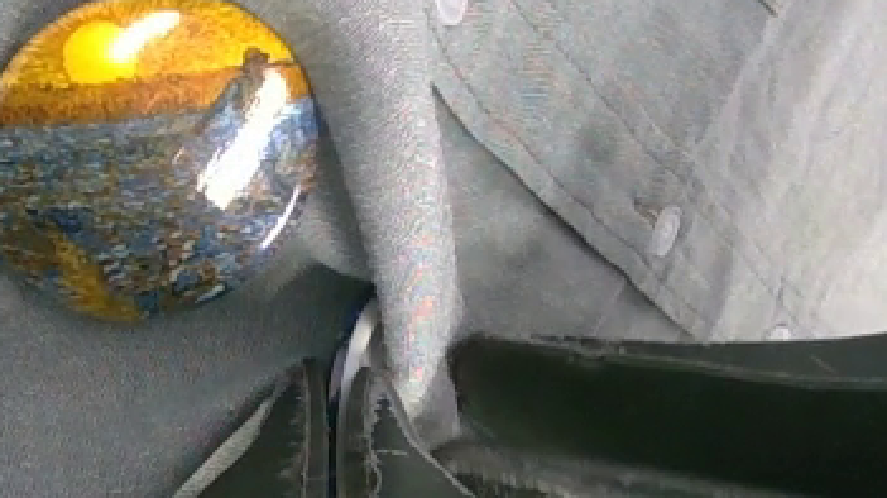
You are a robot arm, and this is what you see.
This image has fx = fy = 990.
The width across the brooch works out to thirty-seven millimetres.
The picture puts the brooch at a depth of one hundred ten millimetres.
